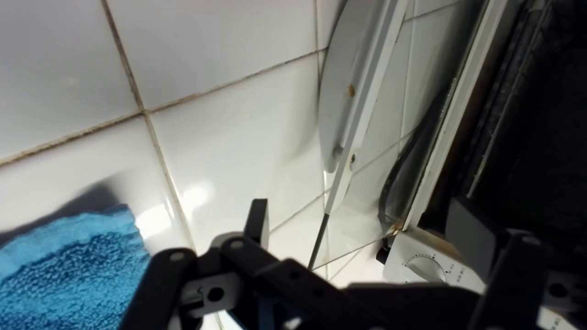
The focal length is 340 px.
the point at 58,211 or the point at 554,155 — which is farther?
the point at 554,155

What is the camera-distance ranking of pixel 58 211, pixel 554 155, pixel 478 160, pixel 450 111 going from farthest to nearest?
pixel 554 155
pixel 478 160
pixel 450 111
pixel 58 211

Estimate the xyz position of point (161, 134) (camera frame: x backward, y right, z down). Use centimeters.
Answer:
(-15.4, -6.1, -1.5)

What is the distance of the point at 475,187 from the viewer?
0.409 metres

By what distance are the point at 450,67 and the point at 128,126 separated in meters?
0.328

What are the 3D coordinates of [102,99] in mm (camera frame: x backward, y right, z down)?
(-132, -75, -27)

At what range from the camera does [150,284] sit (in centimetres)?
9.5

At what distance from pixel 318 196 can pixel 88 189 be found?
164mm

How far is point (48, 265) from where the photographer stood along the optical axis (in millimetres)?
138

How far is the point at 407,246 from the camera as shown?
0.361 metres

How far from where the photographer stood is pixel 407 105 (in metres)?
0.313

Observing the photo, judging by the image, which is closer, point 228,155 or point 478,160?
point 228,155

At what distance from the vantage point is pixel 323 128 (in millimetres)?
216

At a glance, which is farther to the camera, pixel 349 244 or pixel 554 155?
pixel 554 155

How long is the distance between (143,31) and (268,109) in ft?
0.256

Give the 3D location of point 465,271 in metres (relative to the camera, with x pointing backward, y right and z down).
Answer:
(-0.329, 0.166, 0.101)

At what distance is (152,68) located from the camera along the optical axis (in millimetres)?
141

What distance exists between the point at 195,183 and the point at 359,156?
0.506 feet

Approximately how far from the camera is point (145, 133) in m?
0.149

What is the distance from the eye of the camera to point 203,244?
197mm

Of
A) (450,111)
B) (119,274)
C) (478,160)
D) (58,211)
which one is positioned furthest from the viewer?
(478,160)

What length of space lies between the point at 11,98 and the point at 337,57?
0.158 m

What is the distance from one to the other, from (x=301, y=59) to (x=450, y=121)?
0.195m
